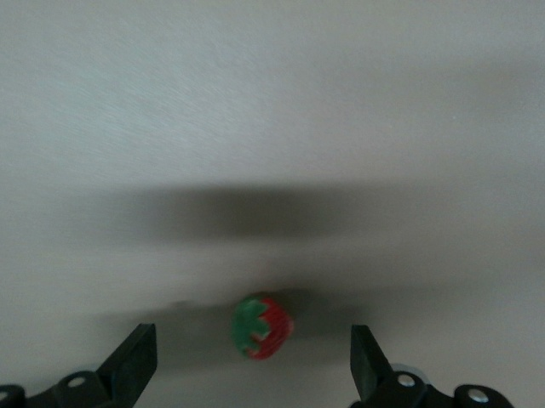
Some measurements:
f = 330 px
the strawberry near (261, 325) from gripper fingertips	0.5 centimetres
